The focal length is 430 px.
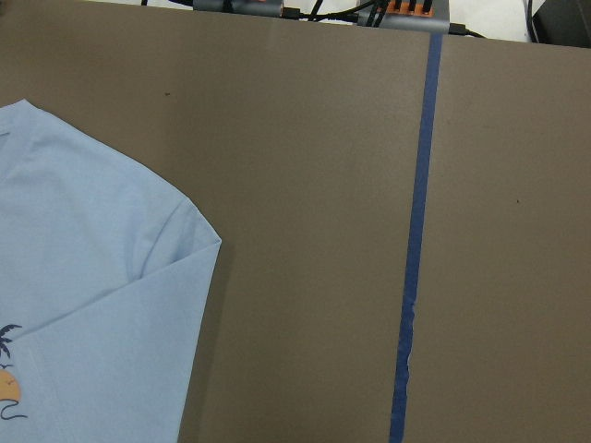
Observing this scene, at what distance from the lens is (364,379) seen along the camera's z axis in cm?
31.5

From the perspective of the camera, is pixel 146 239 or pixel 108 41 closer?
pixel 146 239

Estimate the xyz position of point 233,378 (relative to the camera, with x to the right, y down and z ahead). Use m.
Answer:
(-0.047, 0.118, 0.318)

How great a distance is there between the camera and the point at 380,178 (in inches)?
13.38

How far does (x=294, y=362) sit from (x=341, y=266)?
80 mm

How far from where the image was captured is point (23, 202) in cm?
34.5

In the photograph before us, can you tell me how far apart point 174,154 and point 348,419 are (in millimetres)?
245

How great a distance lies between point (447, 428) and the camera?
1.007 ft

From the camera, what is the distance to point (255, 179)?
0.343 metres

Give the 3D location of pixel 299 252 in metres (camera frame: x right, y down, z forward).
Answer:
(0.002, 0.025, 0.332)

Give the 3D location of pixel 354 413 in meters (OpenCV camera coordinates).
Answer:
(0.042, 0.141, 0.311)

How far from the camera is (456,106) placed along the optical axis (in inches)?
13.69

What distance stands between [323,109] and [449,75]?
108 mm

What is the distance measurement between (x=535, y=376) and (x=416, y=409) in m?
0.091

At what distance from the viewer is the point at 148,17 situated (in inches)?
14.56

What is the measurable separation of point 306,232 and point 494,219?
0.146 m

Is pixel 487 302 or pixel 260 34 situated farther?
pixel 260 34

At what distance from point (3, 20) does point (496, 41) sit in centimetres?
42.7

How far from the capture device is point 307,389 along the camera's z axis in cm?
31.5

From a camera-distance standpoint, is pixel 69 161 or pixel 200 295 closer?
pixel 200 295

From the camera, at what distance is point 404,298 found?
32.3 centimetres
